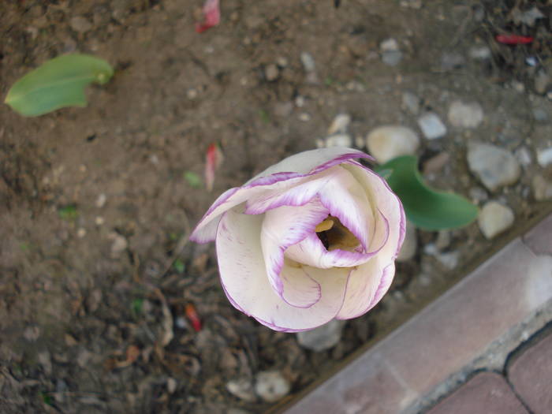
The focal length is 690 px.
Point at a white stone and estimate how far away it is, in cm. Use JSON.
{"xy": [392, 142], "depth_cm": 49.4}
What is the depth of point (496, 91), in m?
0.51
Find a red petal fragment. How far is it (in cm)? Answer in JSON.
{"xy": [212, 164], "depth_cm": 50.6}
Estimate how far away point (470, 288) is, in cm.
46.6
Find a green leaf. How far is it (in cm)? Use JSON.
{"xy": [57, 84], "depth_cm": 46.7}
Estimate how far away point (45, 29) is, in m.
0.52
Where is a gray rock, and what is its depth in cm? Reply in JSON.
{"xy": [493, 165], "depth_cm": 50.0}
